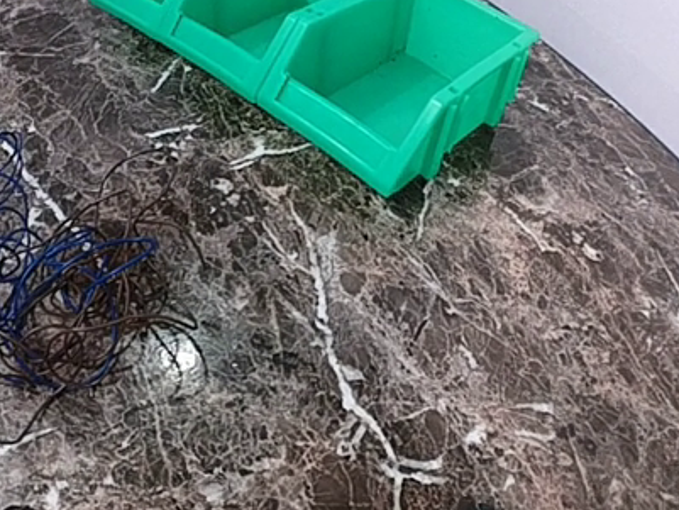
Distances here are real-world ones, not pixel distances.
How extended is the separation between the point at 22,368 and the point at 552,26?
22.96 inches

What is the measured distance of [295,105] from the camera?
0.380 metres

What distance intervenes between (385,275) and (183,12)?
266mm

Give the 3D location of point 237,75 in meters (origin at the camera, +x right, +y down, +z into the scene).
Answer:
(-0.071, -0.129, 0.398)

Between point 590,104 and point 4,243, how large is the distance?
1.616ft

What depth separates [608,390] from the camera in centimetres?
31.6

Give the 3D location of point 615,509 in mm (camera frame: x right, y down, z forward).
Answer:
(153, 134, 272)

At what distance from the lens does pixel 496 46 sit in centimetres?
42.6

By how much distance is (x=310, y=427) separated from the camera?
0.937 feet

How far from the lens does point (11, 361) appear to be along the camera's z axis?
0.282 meters

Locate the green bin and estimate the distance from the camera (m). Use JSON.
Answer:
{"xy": [430, 110], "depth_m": 0.336}

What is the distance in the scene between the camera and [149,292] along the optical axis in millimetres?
322

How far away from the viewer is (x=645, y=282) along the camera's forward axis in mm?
370

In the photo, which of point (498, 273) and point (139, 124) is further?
point (139, 124)

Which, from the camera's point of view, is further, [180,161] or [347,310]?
[180,161]

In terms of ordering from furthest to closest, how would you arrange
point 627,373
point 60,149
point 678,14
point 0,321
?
1. point 678,14
2. point 60,149
3. point 627,373
4. point 0,321

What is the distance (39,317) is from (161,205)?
108 millimetres

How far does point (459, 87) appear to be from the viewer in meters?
0.345
